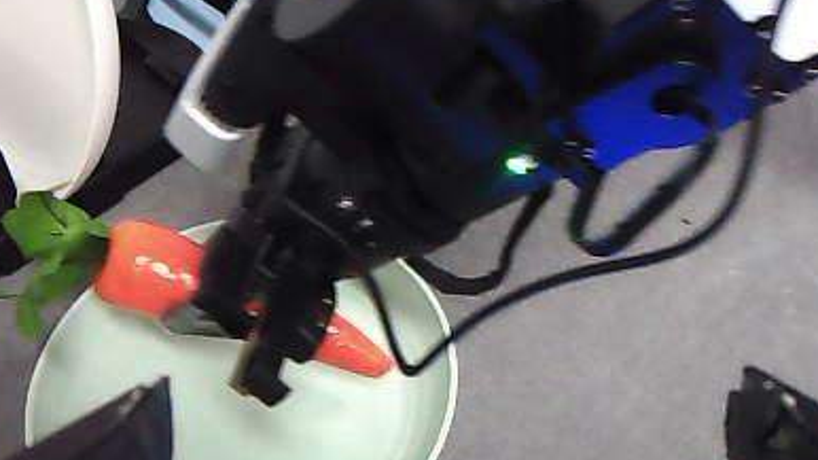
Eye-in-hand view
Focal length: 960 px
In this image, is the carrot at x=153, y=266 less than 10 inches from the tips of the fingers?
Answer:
no
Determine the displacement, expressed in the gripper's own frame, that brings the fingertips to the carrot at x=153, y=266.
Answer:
5.8 inches to the left / 4.6 inches down / 12.3 inches forward
